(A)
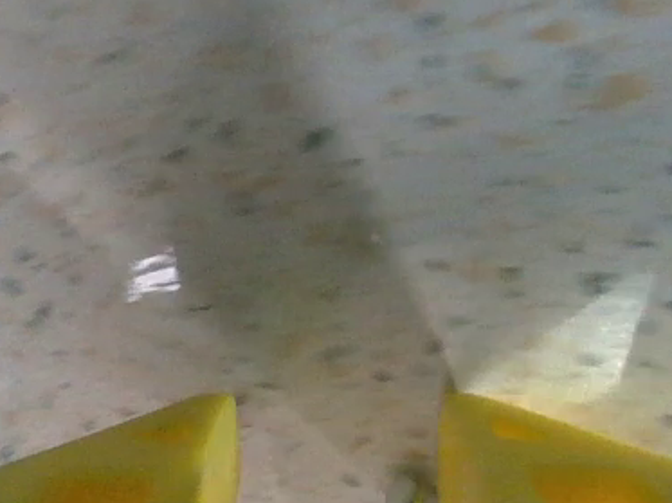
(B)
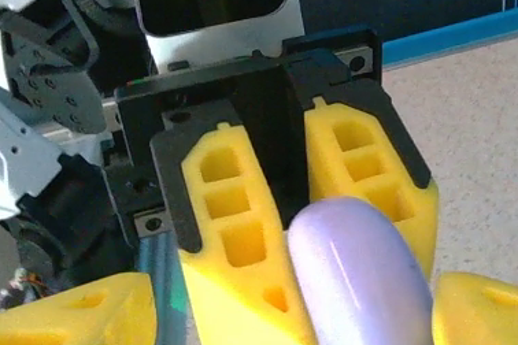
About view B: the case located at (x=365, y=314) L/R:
right
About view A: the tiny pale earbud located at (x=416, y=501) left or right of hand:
right
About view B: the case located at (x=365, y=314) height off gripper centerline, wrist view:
down by 0.8 cm
